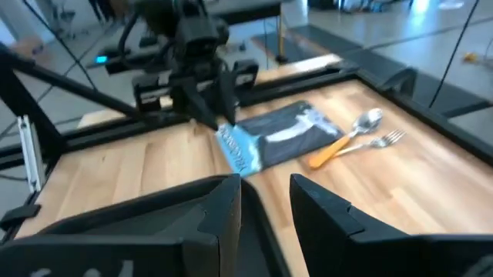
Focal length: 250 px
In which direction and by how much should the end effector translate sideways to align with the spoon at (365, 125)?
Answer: For the spoon at (365, 125): 8.2 in to the right.
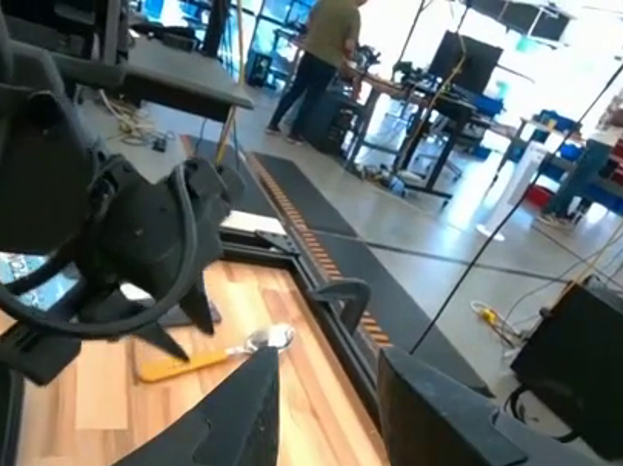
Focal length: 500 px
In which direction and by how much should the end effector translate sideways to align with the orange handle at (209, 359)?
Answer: For the orange handle at (209, 359): 3.5 in to the left.
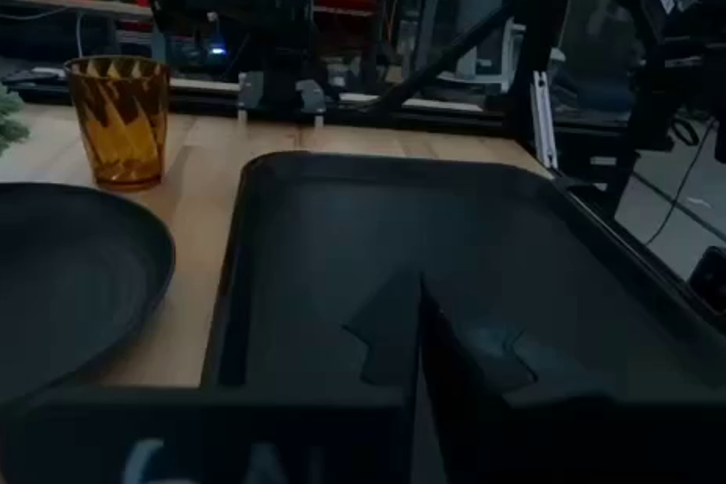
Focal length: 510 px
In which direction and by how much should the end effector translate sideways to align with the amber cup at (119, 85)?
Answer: For the amber cup at (119, 85): 9.3 in to the left.
